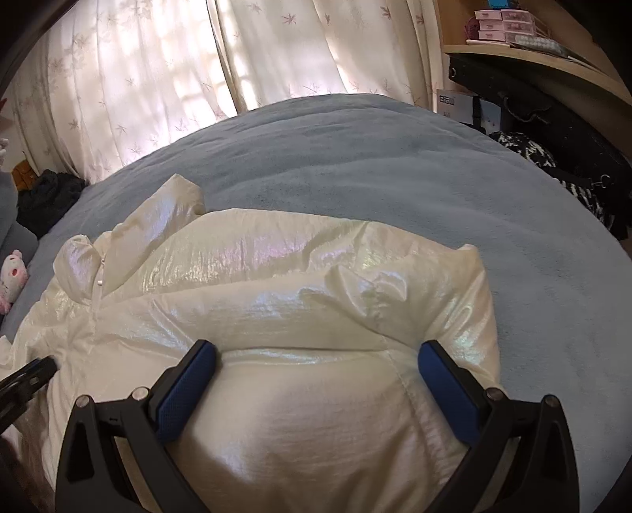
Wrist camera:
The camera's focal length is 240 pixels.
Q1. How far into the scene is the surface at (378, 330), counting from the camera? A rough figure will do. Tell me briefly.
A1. Looks like 105 millimeters.

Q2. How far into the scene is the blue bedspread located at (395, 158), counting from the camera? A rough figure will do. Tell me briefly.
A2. Looks like 272 millimeters.

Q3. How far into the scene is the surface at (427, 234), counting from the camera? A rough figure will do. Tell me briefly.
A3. Looks like 166 millimeters.

